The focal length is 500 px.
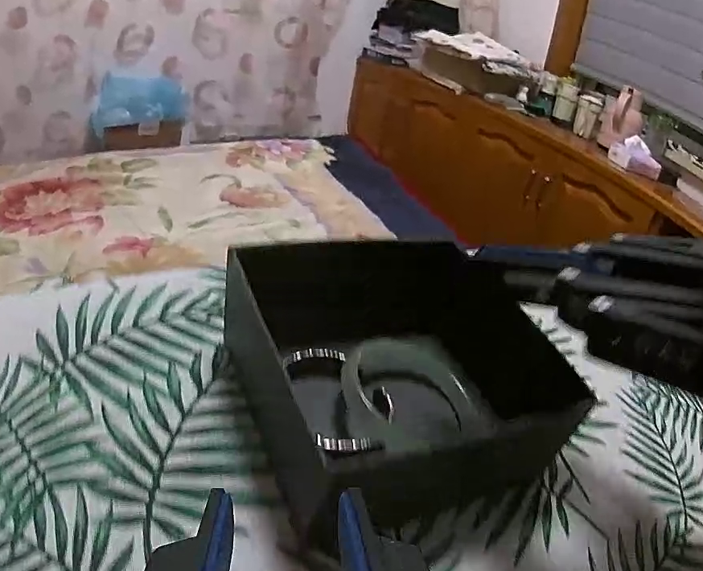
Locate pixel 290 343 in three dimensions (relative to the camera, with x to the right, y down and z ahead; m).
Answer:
(-0.032, 0.030, 0.255)

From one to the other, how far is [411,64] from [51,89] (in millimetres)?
1443

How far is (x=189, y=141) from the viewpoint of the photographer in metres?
1.998

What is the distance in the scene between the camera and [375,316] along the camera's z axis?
274mm

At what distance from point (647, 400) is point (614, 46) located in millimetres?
1836

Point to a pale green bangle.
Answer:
(409, 387)

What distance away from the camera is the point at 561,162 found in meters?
1.393

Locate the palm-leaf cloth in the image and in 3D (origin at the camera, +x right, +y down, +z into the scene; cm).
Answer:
[6, 443], at (-14.9, 6.3, 16.8)

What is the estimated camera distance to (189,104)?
6.264 feet

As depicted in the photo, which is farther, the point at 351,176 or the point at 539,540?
the point at 351,176

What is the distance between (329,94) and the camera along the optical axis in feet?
7.258

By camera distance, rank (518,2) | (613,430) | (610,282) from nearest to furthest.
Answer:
(610,282) → (613,430) → (518,2)

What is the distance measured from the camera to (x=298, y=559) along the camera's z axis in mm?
161

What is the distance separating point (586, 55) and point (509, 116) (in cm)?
59.9

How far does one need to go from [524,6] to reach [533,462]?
2195 mm

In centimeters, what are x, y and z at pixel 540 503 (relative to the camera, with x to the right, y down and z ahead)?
(9.3, 9.8, 20.6)

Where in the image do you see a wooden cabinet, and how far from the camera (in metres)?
(514,162), 1.540 metres

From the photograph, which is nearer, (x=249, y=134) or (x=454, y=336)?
(x=454, y=336)

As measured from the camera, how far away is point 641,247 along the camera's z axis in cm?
20.3

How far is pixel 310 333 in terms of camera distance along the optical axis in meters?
0.259
